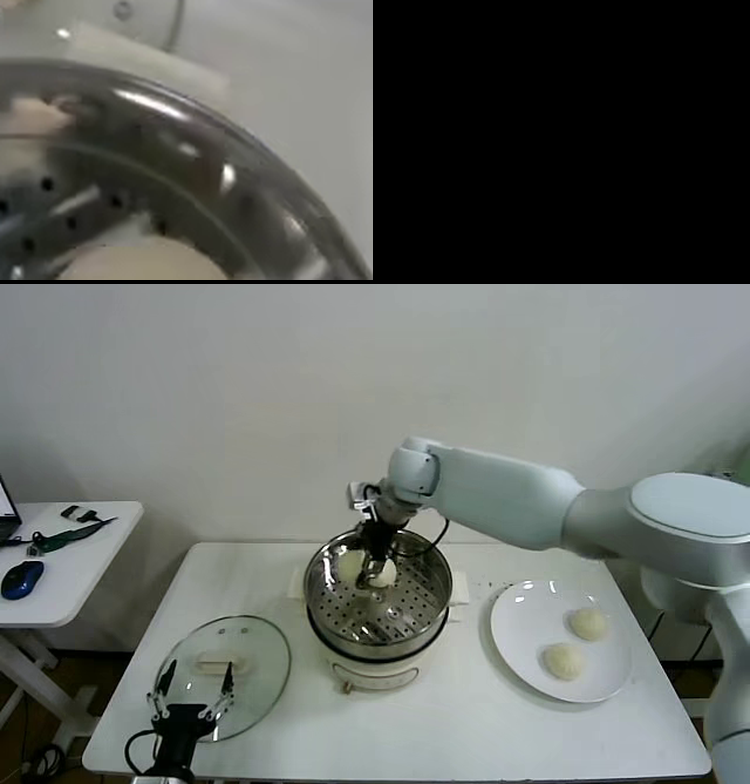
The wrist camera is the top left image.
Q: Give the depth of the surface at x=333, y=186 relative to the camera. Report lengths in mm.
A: 532mm
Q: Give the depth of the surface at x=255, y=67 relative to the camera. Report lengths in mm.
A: 547mm
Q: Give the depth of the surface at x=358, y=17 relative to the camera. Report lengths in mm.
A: 606mm
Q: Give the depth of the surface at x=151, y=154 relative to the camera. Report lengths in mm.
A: 286mm
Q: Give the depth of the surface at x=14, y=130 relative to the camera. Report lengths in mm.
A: 278mm
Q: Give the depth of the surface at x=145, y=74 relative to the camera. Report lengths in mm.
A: 282mm
